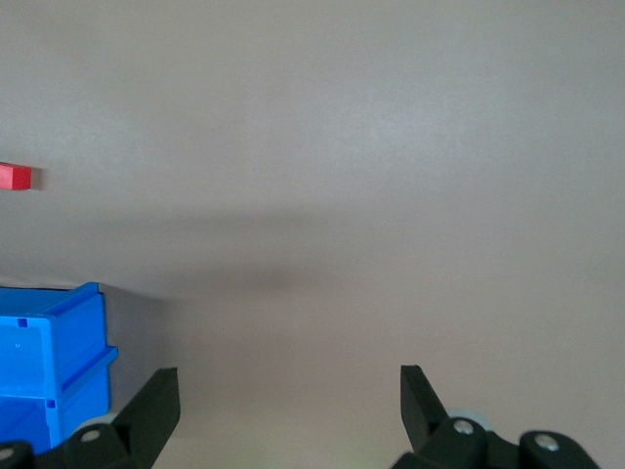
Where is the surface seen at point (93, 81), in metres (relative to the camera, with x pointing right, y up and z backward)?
(-0.339, 0.236, -0.572)

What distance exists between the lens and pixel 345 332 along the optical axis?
62.6 cm

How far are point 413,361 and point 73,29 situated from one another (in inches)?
29.11

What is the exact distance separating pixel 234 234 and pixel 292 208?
0.102 m

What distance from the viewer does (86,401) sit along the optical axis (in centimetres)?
59.1

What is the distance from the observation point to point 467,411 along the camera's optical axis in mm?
639

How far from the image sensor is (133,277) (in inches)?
24.78

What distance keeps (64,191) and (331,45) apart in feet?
1.572

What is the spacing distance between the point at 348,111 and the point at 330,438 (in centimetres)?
55.2

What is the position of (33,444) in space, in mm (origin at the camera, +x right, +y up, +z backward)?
(-438, -324, -585)

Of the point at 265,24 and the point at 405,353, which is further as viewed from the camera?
the point at 405,353

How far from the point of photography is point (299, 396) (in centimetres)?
65.3

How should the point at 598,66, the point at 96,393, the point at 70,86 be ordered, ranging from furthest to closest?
the point at 96,393 → the point at 70,86 → the point at 598,66

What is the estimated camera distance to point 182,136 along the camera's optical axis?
580mm

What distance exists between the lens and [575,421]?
631mm

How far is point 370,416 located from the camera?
652 millimetres

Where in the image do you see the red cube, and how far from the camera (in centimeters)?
[15,177], 57.2 centimeters

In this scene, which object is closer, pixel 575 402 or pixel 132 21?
pixel 132 21
